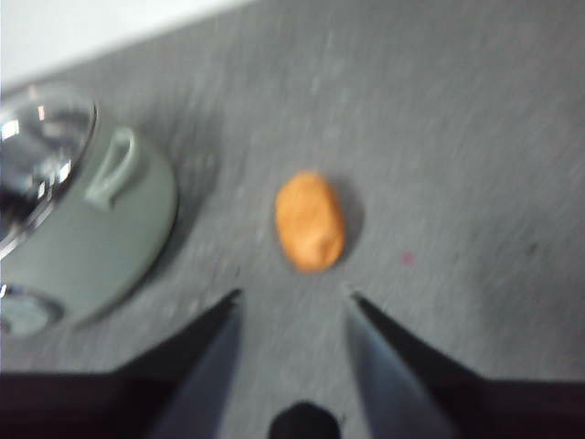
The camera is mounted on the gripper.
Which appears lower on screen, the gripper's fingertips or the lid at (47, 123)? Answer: the gripper's fingertips
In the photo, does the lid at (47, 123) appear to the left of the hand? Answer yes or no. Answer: yes
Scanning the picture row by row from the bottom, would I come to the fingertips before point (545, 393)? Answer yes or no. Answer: no
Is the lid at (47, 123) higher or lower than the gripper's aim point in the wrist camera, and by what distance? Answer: 0.6 centimeters up
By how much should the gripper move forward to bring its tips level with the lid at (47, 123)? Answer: 34.4 centimeters
